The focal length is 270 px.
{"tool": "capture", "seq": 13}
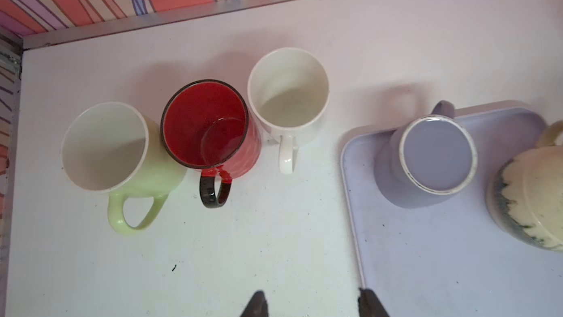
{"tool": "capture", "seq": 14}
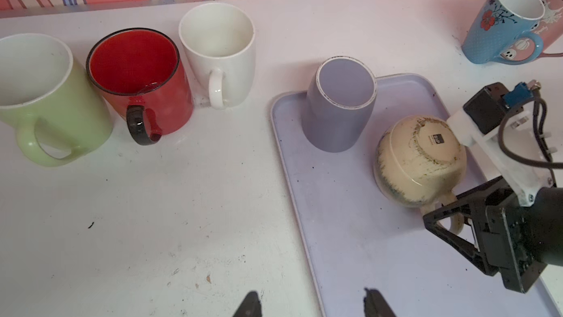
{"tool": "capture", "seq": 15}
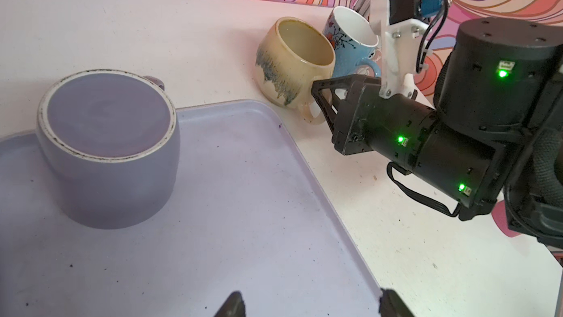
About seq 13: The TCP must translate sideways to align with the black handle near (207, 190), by 10.0 cm to the left.
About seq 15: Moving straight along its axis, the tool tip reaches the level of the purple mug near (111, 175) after 8.7 cm.
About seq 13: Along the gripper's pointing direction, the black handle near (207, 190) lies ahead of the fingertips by 16.1 cm.
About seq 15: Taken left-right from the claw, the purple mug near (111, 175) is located 12.5 cm to the left.
